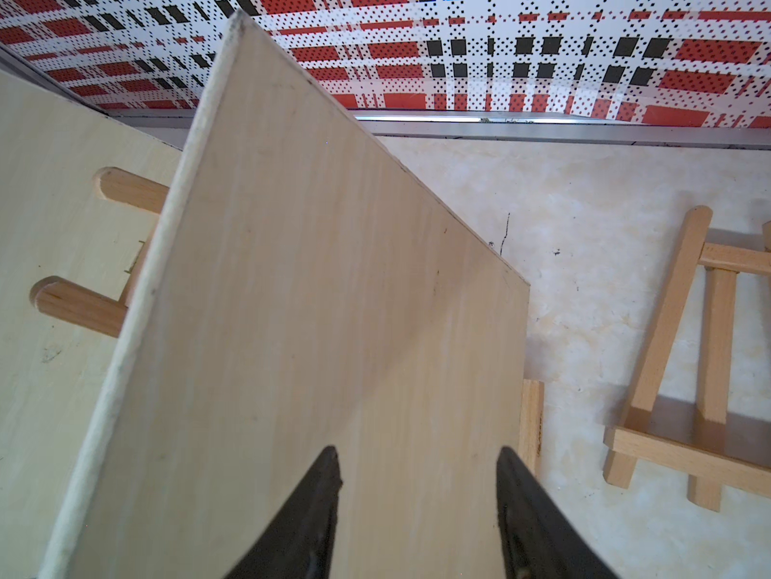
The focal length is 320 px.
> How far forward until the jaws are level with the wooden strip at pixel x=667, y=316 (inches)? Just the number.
8.7
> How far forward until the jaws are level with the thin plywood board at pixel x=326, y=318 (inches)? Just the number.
1.9
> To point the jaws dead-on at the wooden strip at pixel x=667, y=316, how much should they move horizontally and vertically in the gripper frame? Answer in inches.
right 10.1, down 3.4
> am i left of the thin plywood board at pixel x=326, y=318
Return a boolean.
false
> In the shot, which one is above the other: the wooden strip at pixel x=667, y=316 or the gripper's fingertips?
the wooden strip at pixel x=667, y=316
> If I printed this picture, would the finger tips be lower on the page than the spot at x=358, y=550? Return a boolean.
false
